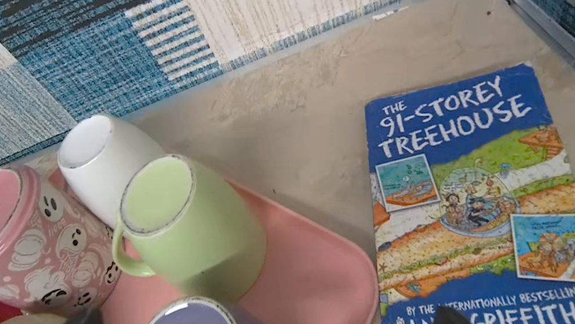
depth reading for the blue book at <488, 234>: 25.2 centimetres
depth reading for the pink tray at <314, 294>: 29.3 centimetres
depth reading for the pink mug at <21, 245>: 27.3 centimetres
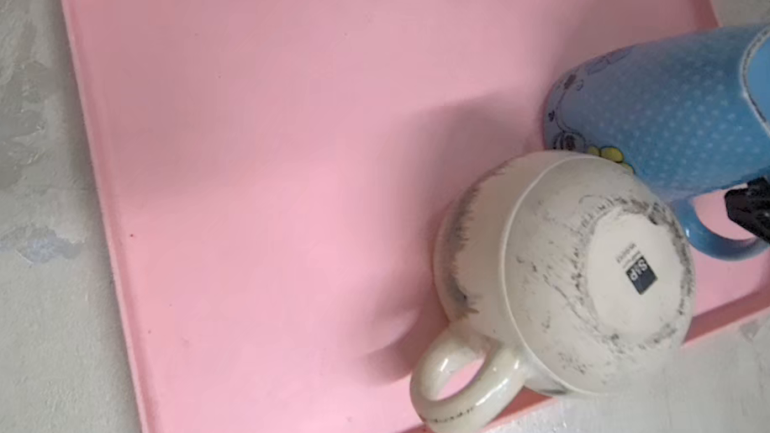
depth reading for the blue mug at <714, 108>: 24.2 centimetres
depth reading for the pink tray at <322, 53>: 30.2 centimetres
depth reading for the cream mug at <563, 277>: 21.7 centimetres
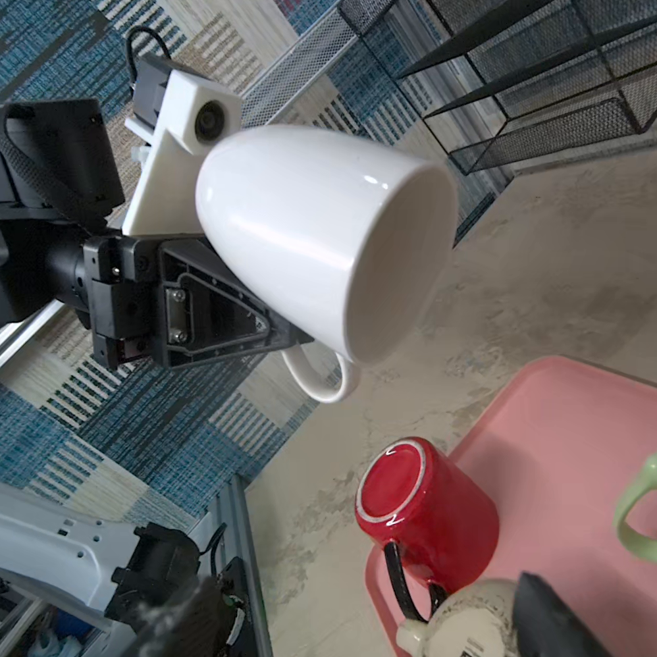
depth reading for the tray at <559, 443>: 36.8 centimetres
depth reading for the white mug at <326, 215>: 15.6 centimetres
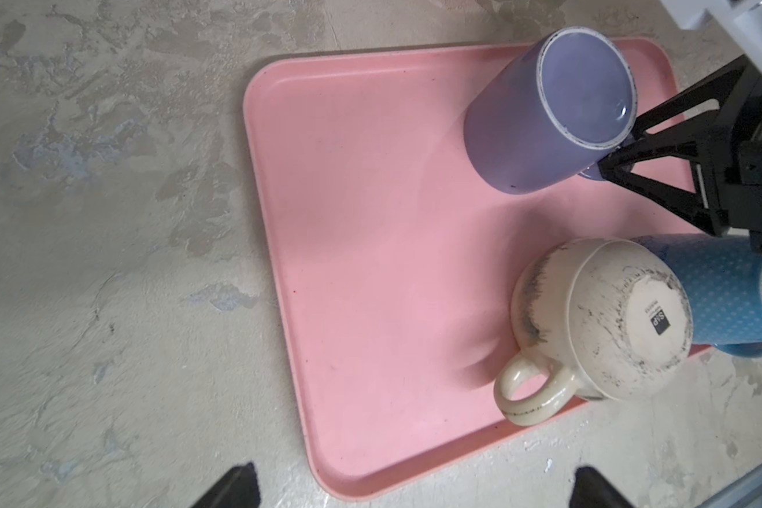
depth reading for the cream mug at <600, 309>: 22.0 centimetres
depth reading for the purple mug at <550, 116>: 22.5 centimetres
